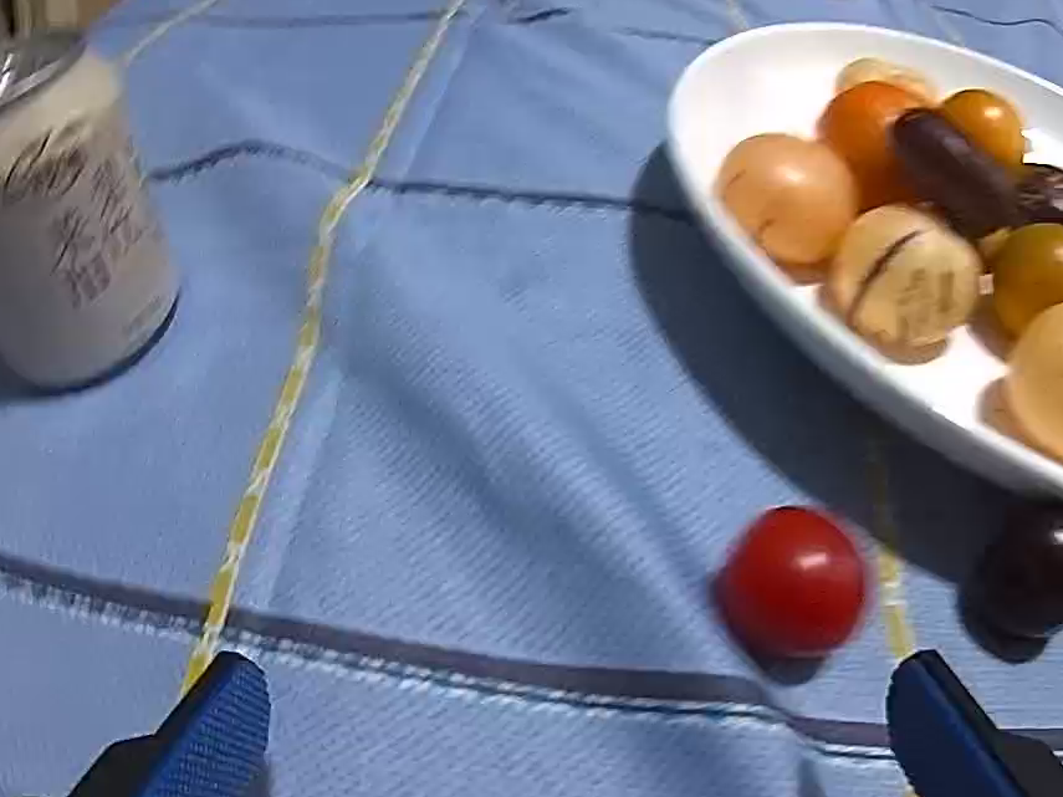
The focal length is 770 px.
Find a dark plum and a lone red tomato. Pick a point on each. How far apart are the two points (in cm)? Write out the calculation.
Dark plum: at (1042, 572), depth ≈ 14.0 cm
Lone red tomato: at (793, 582), depth ≈ 13.9 cm
Difference across the image ≈ 5.8 cm
Depth difference = 14.0 - 13.9 = 0.1 cm
Straight-line distance = √(difference across the image² + depth difference²) = √(5.8² + 0.1²) = 5.8 cm
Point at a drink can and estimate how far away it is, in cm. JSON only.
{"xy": [47, 215], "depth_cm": 14.6}
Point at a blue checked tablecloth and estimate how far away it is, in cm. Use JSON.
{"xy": [464, 377], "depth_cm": 18.5}
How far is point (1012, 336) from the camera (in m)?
0.200
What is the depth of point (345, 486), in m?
0.172
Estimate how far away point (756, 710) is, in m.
0.135
